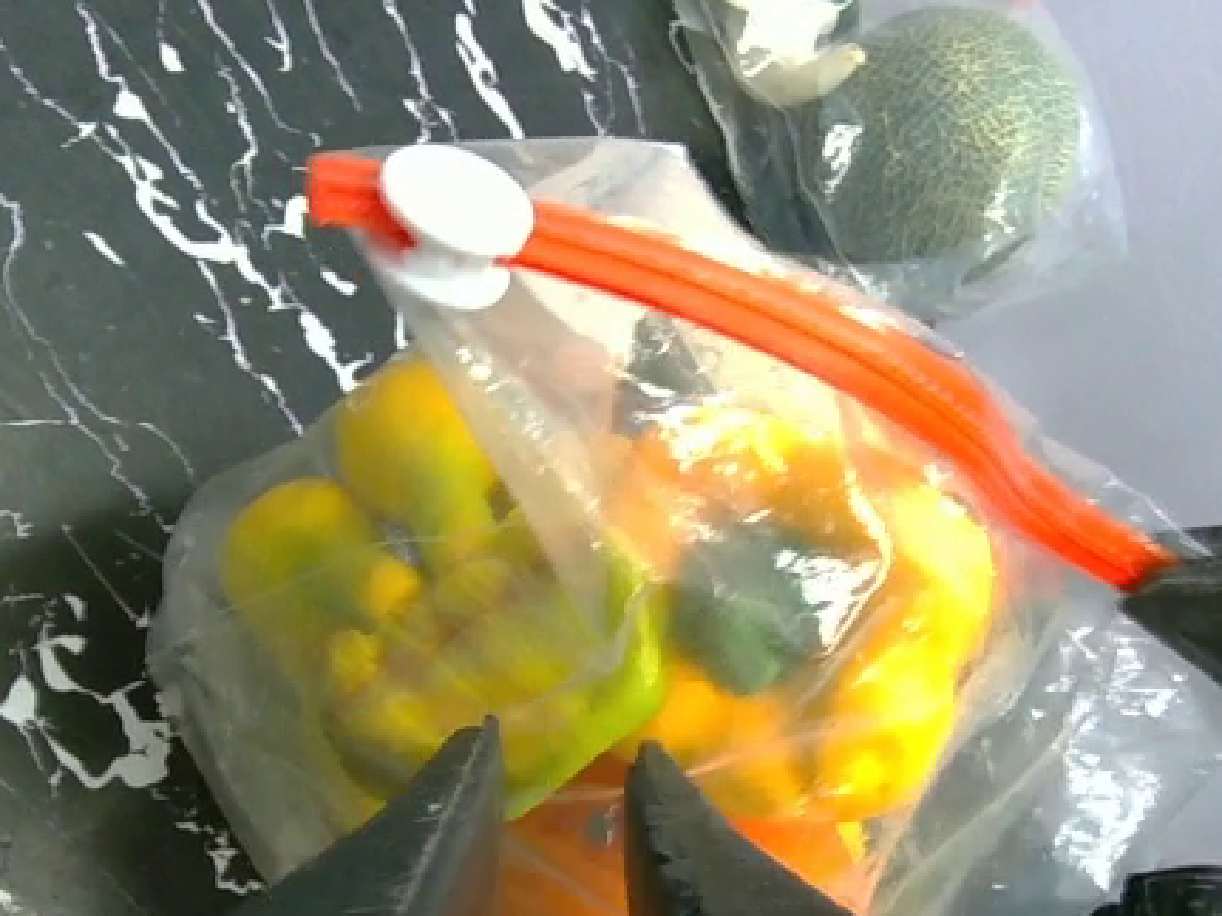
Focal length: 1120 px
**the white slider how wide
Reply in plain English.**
Approximately 1.7 cm.

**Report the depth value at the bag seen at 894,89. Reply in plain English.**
Estimated at 45.3 cm.

